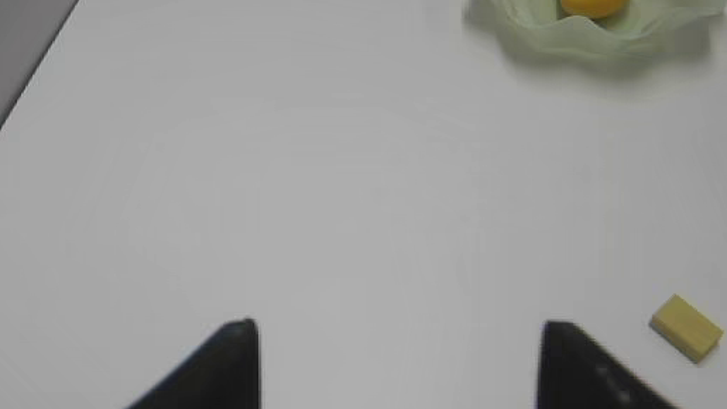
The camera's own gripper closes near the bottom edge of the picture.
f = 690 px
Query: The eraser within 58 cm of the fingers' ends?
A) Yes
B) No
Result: A)
